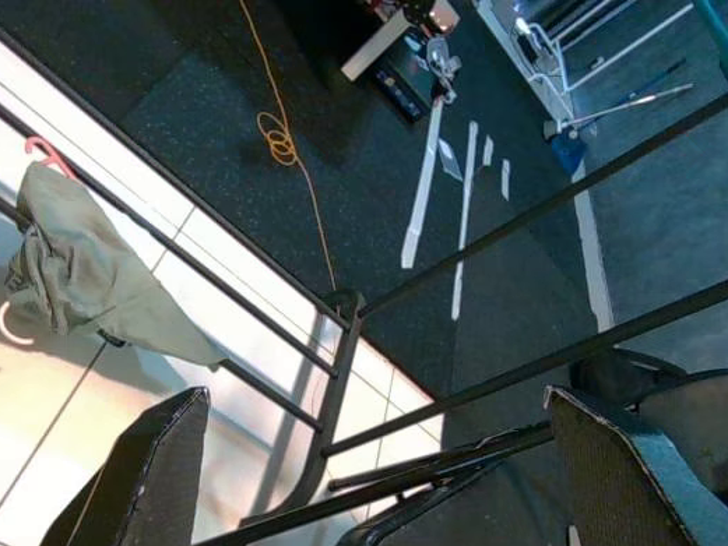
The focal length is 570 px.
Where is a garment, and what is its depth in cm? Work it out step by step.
Pixel: (74, 273)
Opposite edges: (51, 327), (136, 255)
Apparent span = √((136 - 51)² + (327 - 255)²) = 111 px
Physical span ≈ 14.0 cm
Depth = focal length × physical span / apparent span = 570 × 14.0 / 111 = 71.9 cm
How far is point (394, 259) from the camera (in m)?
1.47
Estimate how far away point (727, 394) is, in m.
0.58
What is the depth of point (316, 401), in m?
1.11
